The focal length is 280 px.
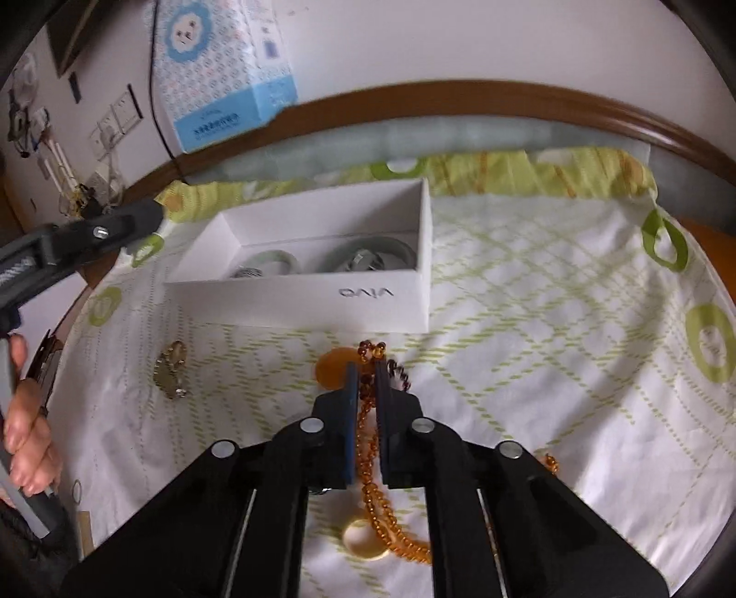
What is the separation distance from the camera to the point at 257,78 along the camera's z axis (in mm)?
207

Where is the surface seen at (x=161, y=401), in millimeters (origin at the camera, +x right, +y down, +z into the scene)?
(-149, 73, 157)

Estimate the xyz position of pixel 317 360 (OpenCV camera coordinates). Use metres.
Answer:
(-0.027, 0.032, 0.152)

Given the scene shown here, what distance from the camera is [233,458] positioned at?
0.202 feet

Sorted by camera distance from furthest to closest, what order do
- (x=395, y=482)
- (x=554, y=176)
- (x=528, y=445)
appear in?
(x=554, y=176) > (x=528, y=445) > (x=395, y=482)

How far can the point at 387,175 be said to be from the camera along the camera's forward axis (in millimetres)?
283

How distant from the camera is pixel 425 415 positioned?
12.2cm

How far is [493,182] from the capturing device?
0.237m

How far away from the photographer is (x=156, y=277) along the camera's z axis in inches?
10.73

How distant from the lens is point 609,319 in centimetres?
12.2

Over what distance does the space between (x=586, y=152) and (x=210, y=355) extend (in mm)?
389

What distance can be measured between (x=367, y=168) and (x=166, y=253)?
282mm

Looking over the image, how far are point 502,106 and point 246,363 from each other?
1.046 ft

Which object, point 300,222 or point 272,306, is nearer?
point 272,306

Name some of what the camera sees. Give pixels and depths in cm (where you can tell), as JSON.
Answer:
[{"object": "amber bead necklace", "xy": [372, 487]}, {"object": "cream disc", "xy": [361, 541], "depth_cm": 8.6}]

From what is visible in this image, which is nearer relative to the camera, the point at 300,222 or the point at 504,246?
the point at 504,246

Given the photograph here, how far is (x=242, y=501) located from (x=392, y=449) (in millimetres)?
45

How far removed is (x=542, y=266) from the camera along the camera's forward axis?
163 mm
